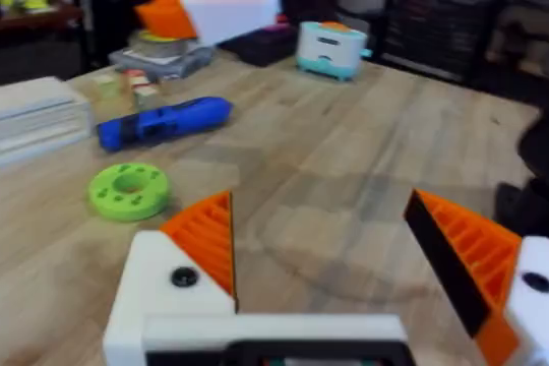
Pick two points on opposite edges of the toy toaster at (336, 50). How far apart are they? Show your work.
Real size ≈ 13.6 cm
Endpoints: (297, 39), (361, 57)
Size in the image = sqrt((361 - 297)^2 + (57 - 39)^2) = 66 px
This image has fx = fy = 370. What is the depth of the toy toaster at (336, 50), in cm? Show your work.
Distance from the camera = focal length * real size / size in the image = 370 * 13.6 / 66 = 76.2 cm
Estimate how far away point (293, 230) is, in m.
0.412
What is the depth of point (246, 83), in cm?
72.9
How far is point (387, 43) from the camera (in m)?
1.658
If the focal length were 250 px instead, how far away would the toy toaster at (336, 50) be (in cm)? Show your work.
Distance from the camera = focal length * real size / size in the image = 250 * 13.6 / 66 = 51.5 cm
